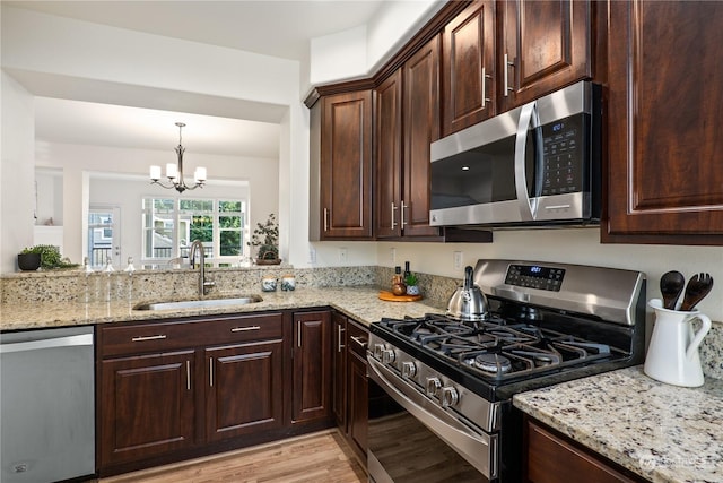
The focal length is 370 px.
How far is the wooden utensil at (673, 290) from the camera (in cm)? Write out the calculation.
Endpoints: (675, 270), (665, 308)
Actual size ~ 11.8 cm
Size in the image = sqrt((675 - 665)**2 + (308 - 270)**2) = 39 px
Distance from the camera = focal length * actual size / size in the image = 370 * 11.8 / 39 = 111.9 cm
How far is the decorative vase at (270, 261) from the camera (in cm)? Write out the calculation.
Endpoints: (256, 262), (281, 261)
Actual size ~ 20.1 cm
Size in the image = sqrt((281 - 256)**2 + (262 - 261)**2) = 25 px
Distance from the camera = focal length * actual size / size in the image = 370 * 20.1 / 25 = 297.5 cm
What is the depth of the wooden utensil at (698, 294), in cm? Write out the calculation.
Endpoints: (707, 273), (682, 311)
Actual size ~ 13.1 cm
Size in the image = sqrt((707 - 682)**2 + (311 - 273)**2) = 45 px
Distance from the camera = focal length * actual size / size in the image = 370 * 13.1 / 45 = 107.7 cm
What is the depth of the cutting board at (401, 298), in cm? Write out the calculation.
Endpoints: (378, 294), (421, 299)
Actual size ~ 27.9 cm
Size in the image = sqrt((421 - 378)**2 + (299 - 294)**2) = 43 px
Distance from the camera = focal length * actual size / size in the image = 370 * 27.9 / 43 = 240.1 cm
